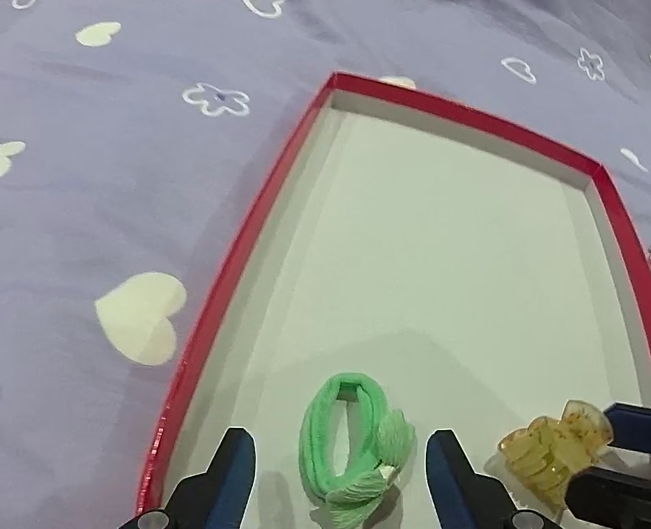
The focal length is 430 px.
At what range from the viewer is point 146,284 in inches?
6.39

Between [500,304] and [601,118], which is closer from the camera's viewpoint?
[500,304]

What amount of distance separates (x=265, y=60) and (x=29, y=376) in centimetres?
25.6

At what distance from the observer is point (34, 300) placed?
0.145m

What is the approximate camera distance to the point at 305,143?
0.240 metres

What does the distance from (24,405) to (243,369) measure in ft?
0.276

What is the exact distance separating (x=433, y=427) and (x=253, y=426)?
0.067 metres

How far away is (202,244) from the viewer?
0.597ft

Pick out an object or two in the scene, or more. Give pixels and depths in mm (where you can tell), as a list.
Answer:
- purple bedspread (10, 220): 165 mm
- green hair tie (353, 458)
- red-rimmed tray (618, 220): 239 mm

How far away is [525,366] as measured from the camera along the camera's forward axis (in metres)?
0.175

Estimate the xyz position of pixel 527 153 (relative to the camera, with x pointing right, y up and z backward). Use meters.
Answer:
(0.146, 0.086, -0.286)

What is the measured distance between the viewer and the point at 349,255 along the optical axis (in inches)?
7.85

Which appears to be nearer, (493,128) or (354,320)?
(354,320)

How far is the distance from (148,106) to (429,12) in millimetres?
287

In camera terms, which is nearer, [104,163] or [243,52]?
[104,163]

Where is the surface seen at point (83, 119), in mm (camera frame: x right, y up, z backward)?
(-141, 90, -215)

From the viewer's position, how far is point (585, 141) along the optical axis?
325 millimetres

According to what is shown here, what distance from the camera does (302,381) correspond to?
15.4 centimetres
